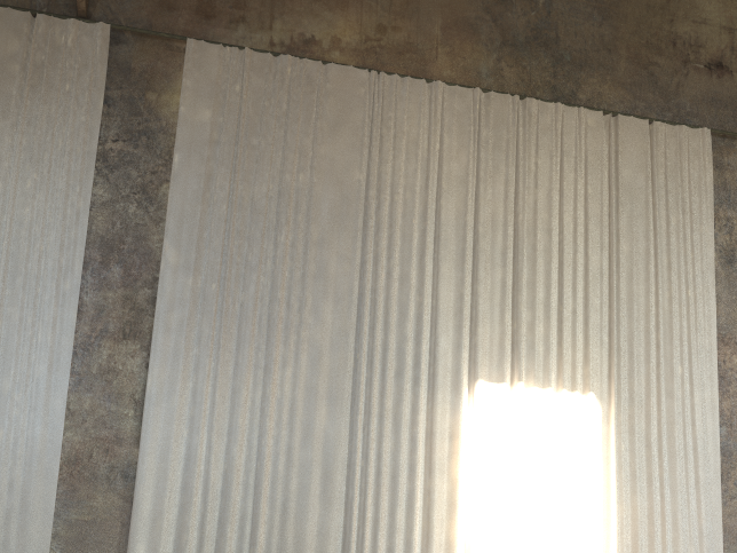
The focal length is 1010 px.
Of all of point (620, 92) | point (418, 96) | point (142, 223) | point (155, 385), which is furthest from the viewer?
point (620, 92)

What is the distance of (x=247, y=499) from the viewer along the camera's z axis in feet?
39.2

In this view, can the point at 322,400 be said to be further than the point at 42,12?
No

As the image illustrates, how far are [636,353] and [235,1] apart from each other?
24.0 ft

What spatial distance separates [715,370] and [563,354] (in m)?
2.30

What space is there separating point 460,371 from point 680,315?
3.40m

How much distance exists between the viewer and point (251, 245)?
514 inches

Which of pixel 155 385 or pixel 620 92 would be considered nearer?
pixel 155 385

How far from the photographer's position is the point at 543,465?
12.9m

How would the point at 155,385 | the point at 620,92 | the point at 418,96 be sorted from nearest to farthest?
the point at 155,385 → the point at 418,96 → the point at 620,92

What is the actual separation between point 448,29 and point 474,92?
3.64 ft

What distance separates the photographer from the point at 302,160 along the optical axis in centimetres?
1366

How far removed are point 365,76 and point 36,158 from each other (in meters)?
4.53

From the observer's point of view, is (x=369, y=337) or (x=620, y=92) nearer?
(x=369, y=337)

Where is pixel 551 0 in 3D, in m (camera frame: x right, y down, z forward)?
(2.71, -4.03, 15.67)

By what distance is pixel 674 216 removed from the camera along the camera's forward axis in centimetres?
1470

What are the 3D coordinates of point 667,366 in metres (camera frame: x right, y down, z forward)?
(4.14, 1.25, 13.87)

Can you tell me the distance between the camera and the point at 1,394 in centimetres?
1174

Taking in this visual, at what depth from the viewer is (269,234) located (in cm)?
1322

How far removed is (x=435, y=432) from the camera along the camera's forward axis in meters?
12.7

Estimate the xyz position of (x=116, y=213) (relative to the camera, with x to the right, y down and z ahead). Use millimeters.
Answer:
(-3198, -778, 12996)

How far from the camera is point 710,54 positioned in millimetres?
16033

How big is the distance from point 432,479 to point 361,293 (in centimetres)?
259
